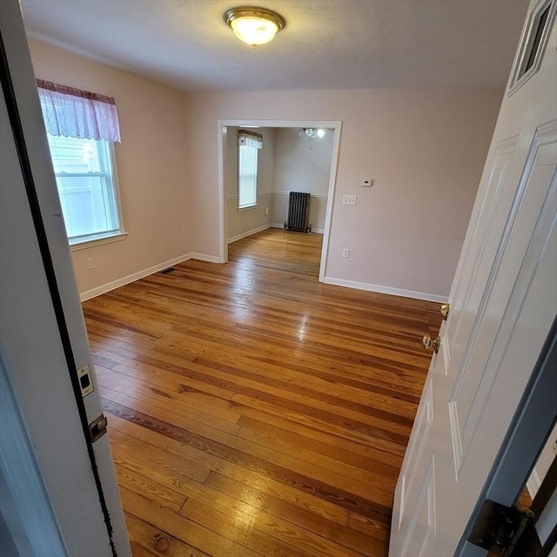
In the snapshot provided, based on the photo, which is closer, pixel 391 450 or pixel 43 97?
pixel 391 450

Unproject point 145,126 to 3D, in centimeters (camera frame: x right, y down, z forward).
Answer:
(-160, -183, 352)

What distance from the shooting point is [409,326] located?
10.0 feet

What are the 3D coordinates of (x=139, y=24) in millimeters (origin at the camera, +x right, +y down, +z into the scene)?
(-952, -1741, 2002)

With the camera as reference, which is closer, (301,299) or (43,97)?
(43,97)

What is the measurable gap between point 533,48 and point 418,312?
121 inches

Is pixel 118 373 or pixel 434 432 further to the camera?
pixel 118 373

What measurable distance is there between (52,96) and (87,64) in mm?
546

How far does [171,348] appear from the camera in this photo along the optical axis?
8.04ft

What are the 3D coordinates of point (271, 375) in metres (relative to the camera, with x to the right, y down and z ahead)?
(-0.05, 0.73, 2.20)

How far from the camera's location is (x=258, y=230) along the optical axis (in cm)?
708

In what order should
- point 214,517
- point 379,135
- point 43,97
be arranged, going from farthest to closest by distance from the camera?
point 379,135 → point 43,97 → point 214,517

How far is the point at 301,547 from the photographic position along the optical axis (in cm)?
120

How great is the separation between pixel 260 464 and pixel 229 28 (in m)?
2.73

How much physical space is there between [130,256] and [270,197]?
14.6 ft

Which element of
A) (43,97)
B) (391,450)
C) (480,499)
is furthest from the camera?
(43,97)

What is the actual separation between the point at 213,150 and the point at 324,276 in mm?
2350

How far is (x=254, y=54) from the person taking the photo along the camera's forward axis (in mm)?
2428

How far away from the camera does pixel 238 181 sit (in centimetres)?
591

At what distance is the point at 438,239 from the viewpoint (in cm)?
349

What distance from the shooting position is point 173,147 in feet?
13.1

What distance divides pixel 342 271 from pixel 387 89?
7.07 ft

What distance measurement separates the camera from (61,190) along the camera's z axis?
9.21 feet
